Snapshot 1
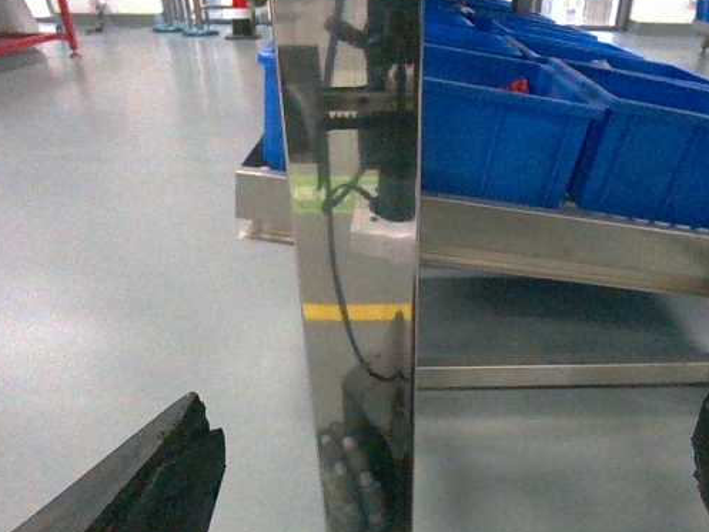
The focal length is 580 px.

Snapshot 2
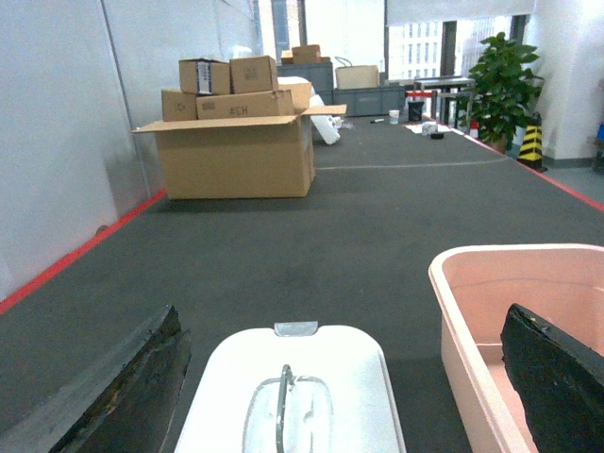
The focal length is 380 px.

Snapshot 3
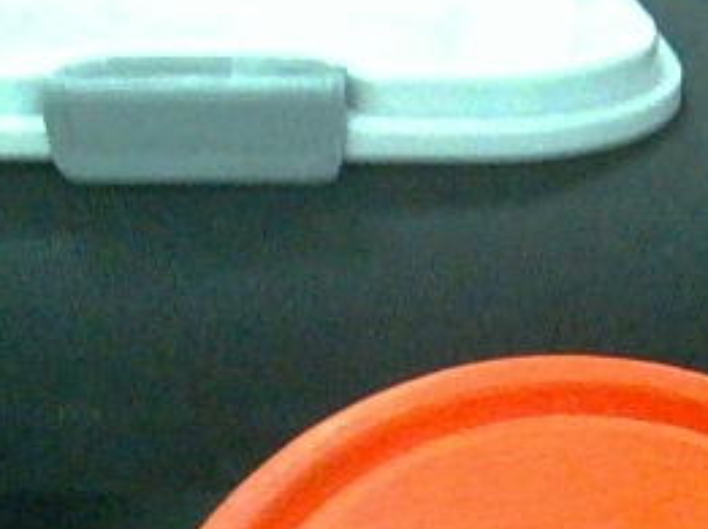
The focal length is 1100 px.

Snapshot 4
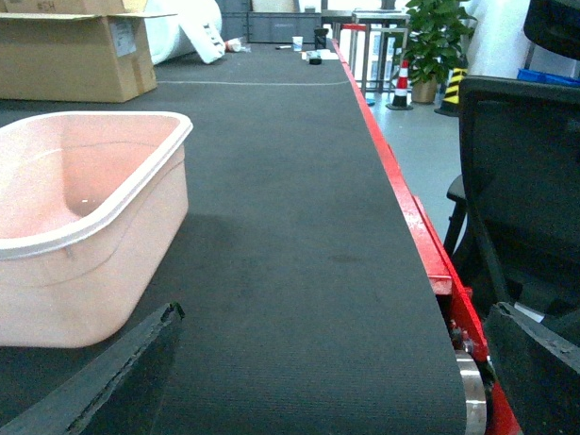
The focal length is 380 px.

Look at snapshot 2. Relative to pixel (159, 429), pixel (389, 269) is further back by 26 inches.
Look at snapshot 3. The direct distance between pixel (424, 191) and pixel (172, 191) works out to 2 inches.
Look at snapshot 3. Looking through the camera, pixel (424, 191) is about 10 inches away.
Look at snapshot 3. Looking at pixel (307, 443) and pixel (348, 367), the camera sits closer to pixel (307, 443).
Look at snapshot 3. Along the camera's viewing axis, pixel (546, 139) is 10 inches out.
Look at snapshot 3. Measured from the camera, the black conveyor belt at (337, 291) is 9 inches away.
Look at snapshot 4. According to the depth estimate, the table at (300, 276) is 18 inches from the camera.
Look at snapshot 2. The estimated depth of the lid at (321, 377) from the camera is 19 inches.
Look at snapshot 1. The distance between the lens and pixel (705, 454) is 4 inches.
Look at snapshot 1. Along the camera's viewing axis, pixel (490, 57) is 42 inches out.
